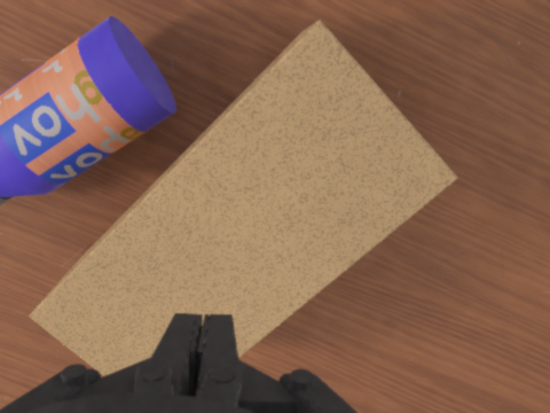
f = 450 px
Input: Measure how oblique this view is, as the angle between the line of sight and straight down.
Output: around 18 deg
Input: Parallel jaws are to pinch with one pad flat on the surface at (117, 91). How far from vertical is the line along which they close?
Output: around 11 deg
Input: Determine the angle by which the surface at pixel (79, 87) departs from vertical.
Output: around 80 deg
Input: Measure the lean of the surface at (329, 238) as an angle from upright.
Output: around 90 deg
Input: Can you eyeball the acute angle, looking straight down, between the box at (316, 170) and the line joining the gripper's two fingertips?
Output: around 46 deg
